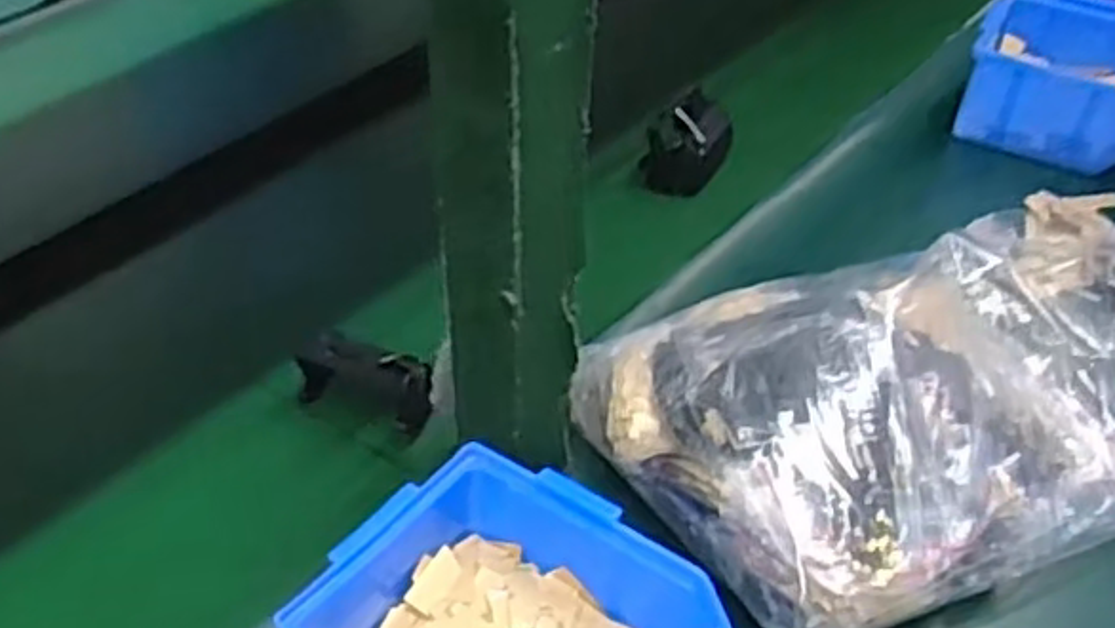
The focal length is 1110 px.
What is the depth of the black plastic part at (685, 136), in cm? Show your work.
Endpoints: (720, 106), (645, 189)
Physical size ≈ 7.4 cm
Size in pixels = √((720 − 645)² + (189 − 106)²) = 112 px
Distance from the camera = focal length × physical size ÷ size in pixels = 1110 × 7.4 ÷ 112 = 73.3 cm
